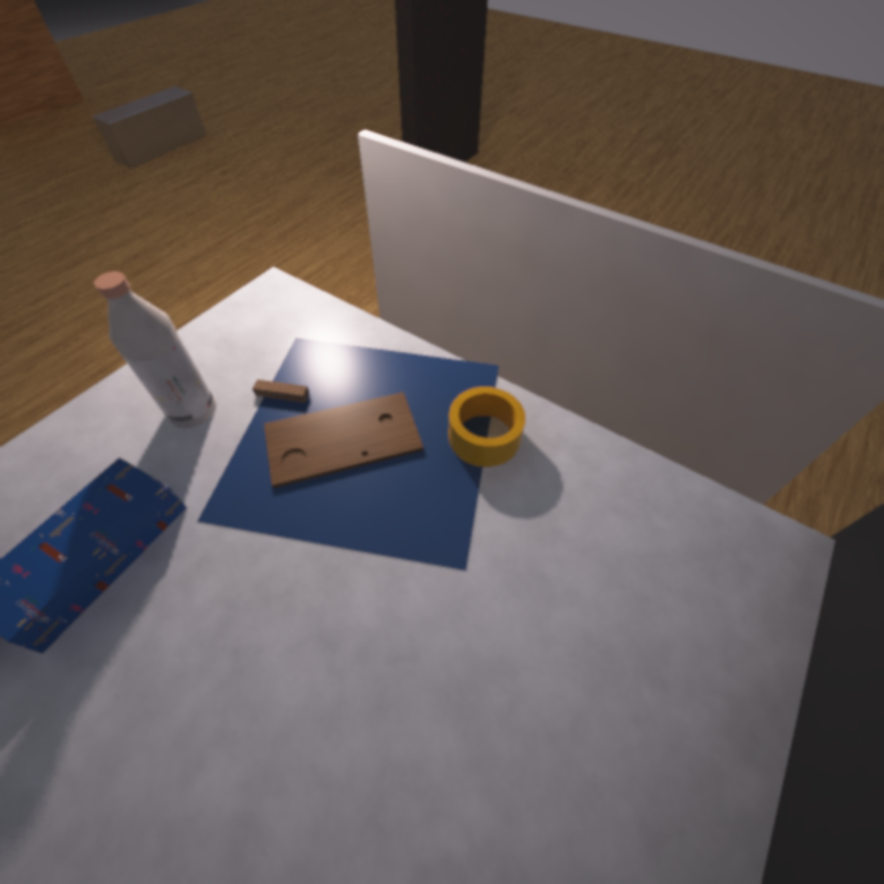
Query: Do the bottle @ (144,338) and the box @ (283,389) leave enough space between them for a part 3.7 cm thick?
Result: yes
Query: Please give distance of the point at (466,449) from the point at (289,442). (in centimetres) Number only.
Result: 24.0
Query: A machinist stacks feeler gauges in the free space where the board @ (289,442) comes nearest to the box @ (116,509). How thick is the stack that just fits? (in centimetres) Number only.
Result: 10.5
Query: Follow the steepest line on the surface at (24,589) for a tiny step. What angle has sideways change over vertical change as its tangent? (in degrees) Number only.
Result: 90
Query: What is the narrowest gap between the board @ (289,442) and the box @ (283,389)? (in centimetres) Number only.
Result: 2.7
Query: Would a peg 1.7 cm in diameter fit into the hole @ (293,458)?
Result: yes
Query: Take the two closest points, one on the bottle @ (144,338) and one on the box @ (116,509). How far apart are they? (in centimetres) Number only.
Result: 8.7
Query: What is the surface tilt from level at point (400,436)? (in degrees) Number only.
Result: 0
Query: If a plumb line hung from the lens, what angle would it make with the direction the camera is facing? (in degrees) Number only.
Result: 36
